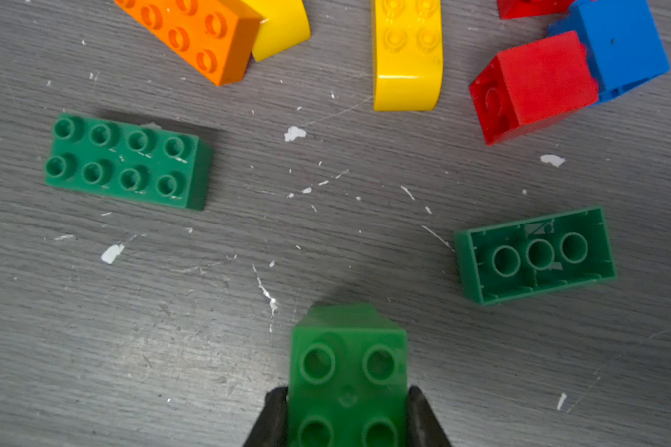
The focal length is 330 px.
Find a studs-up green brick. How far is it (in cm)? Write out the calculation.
Location: (349, 345)
Edge pixels: (289, 384), (406, 385)
Span in the image = √((406 − 289)² + (385 − 384)²) = 117 px
Physical span ≈ 3.0 cm
Depth = focal length × physical span ÷ span in the image = 330 × 3.0 ÷ 117 = 8.5 cm
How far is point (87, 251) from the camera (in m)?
0.164
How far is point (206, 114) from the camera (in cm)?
17.0
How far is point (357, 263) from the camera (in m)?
0.168
